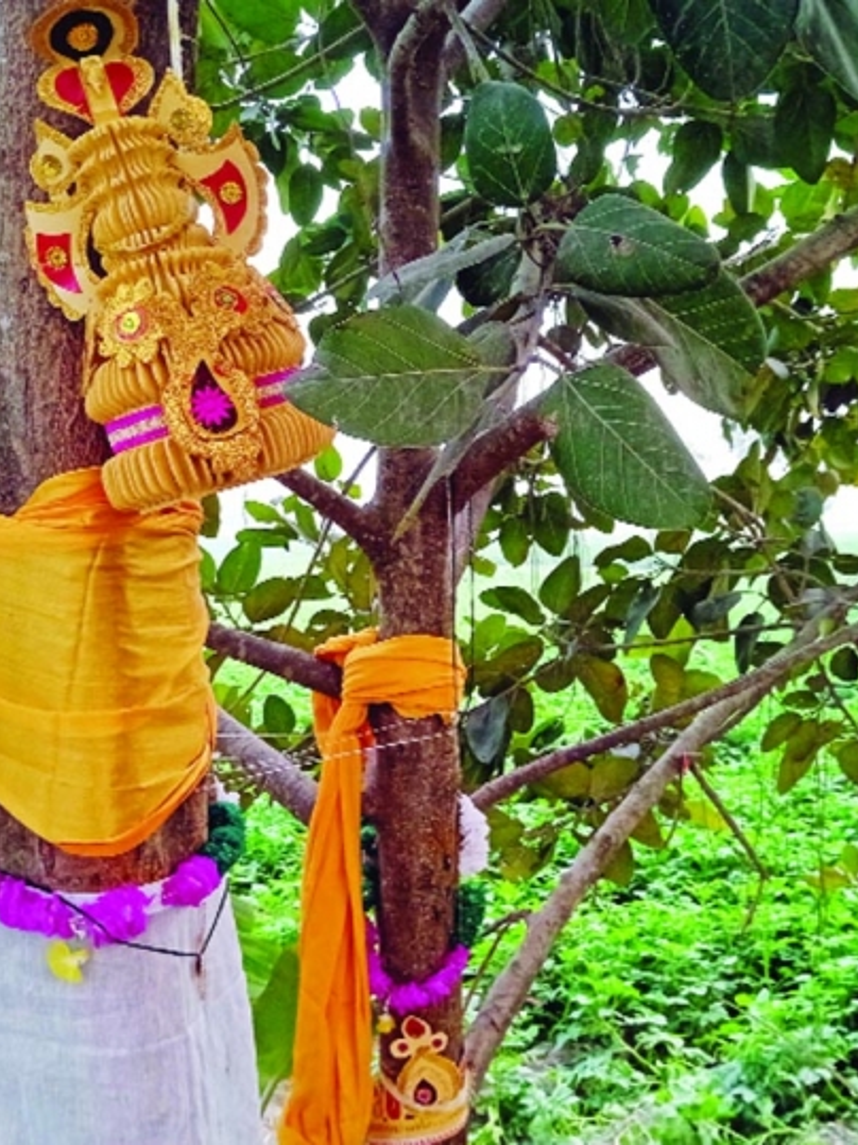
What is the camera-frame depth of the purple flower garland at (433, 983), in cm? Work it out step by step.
Edges: (367, 954), (471, 954)
Actual size across the line of sight ≈ 5.6 cm
Size in the image = 471 - 367 = 104 px
Focal length ≈ 1310 px
Distance = focal length * actual size / size in the image = 1310 * 5.6 / 104 = 70.5 cm
